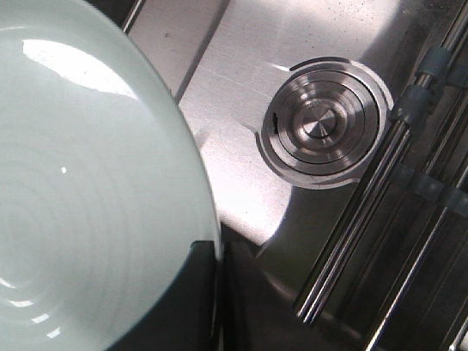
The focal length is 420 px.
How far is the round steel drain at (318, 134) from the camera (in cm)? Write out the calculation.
Actual size ~ 13.2 cm
Edges: (293, 184), (355, 62)
Size in pixels = sqrt((355 - 293)**2 + (184 - 62)**2) = 137 px
Distance = focal length * actual size / size in pixels = 420 * 13.2 / 137 = 40.5 cm
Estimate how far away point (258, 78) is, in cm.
45.0
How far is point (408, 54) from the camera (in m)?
0.396
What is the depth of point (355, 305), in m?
0.374
